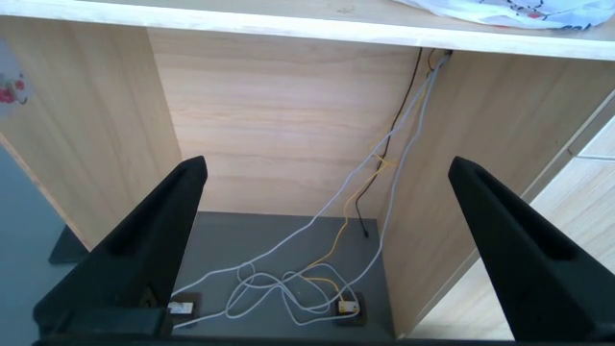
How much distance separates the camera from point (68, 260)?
3.837 ft

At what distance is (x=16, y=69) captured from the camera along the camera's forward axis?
478 mm

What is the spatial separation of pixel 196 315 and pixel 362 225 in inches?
28.42

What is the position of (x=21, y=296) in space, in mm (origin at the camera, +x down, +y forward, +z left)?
(401, 1087, 965)

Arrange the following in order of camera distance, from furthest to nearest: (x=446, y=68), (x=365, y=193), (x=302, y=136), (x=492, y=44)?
(x=365, y=193)
(x=302, y=136)
(x=446, y=68)
(x=492, y=44)

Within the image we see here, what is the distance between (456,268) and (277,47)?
0.72m

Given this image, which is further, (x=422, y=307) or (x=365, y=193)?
(x=365, y=193)

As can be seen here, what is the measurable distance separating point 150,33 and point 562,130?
0.93m

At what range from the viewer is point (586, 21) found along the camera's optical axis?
31.0 cm

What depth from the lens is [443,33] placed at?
29.6 cm

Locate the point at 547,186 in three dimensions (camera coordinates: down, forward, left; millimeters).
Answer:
(15, 506, -378)

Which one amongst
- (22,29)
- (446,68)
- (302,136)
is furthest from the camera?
(302,136)

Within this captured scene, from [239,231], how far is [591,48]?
1201 mm

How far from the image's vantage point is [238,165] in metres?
1.19

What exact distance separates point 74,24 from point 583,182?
2.969 ft

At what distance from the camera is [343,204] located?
132.4cm

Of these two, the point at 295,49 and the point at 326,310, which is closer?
the point at 295,49

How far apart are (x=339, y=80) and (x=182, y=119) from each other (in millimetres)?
522

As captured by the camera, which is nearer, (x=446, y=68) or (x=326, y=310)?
(x=446, y=68)

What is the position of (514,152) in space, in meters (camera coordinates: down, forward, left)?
(-0.045, 0.575, -0.371)

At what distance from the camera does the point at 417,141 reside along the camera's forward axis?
993mm

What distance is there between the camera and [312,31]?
11.74 inches

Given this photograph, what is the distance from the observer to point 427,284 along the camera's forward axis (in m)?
0.89
